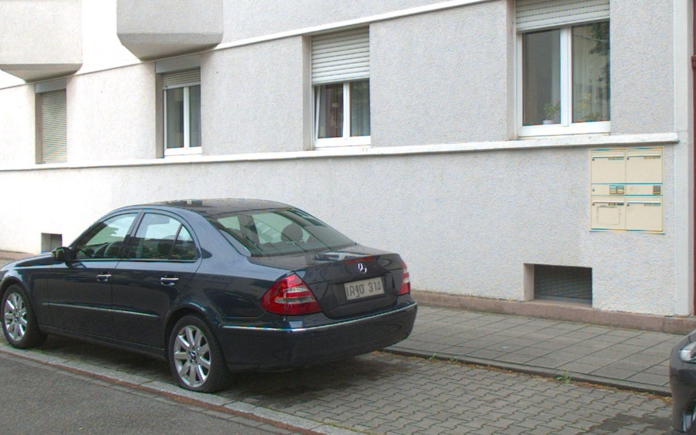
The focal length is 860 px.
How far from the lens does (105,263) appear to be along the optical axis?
302 inches

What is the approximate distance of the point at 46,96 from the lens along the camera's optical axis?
1651cm

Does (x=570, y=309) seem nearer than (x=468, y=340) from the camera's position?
No

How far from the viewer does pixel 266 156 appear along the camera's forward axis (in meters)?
12.2

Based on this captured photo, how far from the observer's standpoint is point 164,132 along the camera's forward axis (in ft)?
45.9

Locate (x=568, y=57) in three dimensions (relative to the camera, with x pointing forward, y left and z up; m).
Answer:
(9.27, -2.38, 1.65)

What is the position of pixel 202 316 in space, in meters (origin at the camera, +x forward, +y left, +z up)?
(6.77, 1.15, -0.74)

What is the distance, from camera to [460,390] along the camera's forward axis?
6.70 metres

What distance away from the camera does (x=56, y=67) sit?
1535cm

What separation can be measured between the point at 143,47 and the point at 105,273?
19.9ft

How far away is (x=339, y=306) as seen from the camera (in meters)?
6.50

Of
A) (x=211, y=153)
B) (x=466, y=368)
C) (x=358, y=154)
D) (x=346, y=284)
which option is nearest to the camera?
(x=346, y=284)

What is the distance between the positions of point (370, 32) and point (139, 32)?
3883 millimetres

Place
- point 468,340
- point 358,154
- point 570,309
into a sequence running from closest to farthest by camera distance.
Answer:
point 468,340 → point 570,309 → point 358,154

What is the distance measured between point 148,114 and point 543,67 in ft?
20.9

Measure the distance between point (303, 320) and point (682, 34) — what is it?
15.4 ft

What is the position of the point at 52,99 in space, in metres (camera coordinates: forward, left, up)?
(16.37, 5.70, 2.16)

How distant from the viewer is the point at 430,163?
10239 mm

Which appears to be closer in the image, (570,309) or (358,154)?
(570,309)

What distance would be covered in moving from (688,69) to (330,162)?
4.72 m

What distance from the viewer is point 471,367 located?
7554 mm

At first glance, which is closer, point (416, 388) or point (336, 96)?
point (416, 388)

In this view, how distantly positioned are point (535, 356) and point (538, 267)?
2172 millimetres
